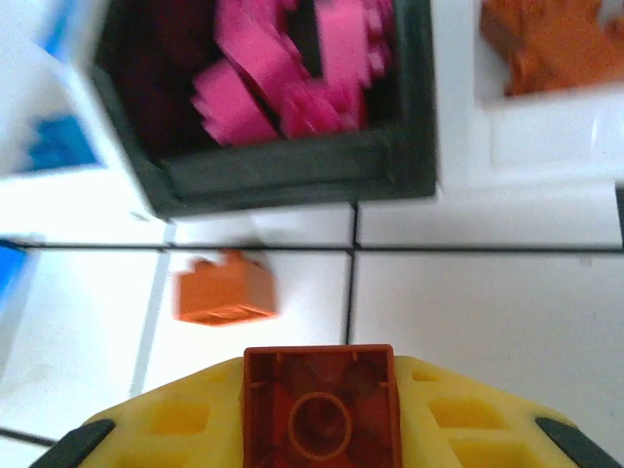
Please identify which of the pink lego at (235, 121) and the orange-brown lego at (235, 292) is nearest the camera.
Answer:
The orange-brown lego
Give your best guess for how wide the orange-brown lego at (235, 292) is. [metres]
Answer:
0.038 metres
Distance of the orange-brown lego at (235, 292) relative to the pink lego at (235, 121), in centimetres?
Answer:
7.8 centimetres
